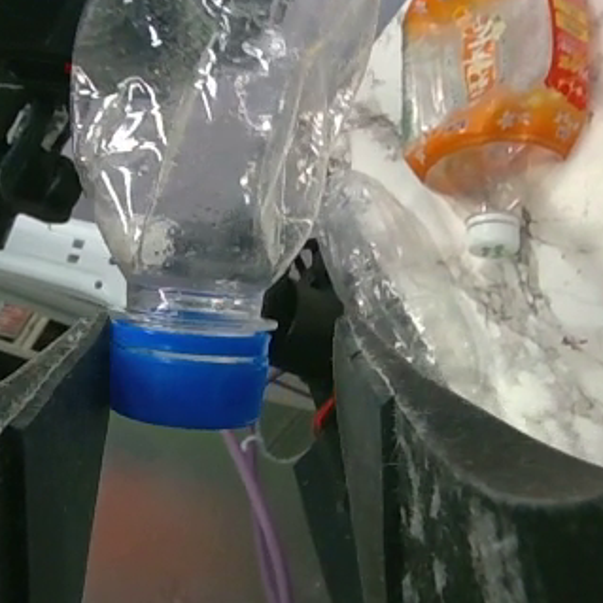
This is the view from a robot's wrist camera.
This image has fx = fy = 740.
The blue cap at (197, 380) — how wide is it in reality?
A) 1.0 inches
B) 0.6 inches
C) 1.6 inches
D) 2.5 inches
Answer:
B)
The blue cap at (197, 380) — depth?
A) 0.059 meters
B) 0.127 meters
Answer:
B)
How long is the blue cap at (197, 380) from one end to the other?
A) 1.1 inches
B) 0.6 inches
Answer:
A)
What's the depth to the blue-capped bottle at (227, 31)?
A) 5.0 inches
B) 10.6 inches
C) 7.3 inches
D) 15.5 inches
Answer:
A)
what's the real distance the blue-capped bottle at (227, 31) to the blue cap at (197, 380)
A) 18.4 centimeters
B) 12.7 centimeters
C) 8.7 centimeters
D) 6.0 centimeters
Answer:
D)
